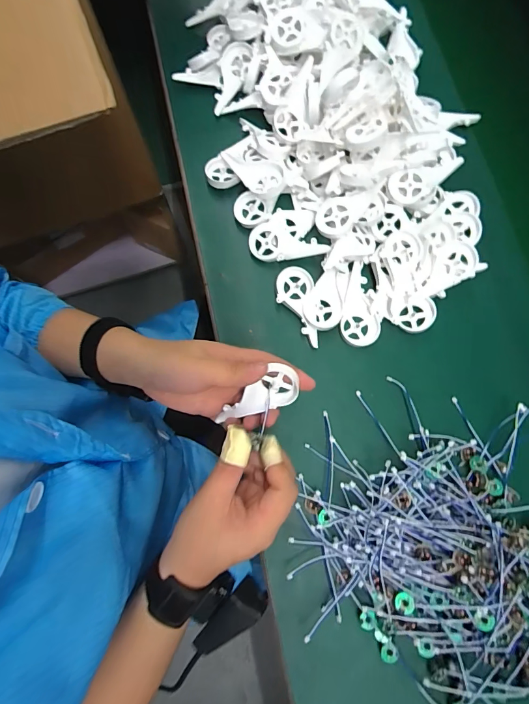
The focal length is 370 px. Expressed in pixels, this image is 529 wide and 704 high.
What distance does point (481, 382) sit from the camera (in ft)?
1.413

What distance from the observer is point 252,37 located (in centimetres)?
48.6

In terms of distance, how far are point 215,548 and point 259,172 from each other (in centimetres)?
40.7

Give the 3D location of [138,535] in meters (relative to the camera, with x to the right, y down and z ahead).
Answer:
(-0.114, 0.165, 0.337)

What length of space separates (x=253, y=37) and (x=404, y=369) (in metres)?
0.467

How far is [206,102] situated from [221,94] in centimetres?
2.4

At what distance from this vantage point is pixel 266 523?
284 mm

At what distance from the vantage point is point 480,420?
0.413 metres

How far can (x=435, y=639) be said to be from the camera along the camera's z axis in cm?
36.0

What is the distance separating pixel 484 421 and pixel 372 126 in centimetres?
34.6

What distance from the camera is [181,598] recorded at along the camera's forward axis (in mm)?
292

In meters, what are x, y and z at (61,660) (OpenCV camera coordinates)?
(-0.128, 0.195, 0.236)

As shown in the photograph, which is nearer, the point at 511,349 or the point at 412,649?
the point at 412,649

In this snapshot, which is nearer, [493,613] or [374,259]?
[493,613]

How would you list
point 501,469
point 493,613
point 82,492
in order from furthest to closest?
point 501,469
point 493,613
point 82,492

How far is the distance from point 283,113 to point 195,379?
0.352m

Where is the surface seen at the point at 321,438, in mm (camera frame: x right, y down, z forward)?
(62, 95, 409)

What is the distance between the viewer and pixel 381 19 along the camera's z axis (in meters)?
0.510

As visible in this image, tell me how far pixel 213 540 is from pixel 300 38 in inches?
22.35

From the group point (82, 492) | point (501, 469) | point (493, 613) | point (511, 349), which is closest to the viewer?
point (82, 492)

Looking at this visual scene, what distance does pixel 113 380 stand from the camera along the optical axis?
37.2cm

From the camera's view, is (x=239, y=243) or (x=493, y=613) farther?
(x=239, y=243)

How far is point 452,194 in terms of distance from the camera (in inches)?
17.76
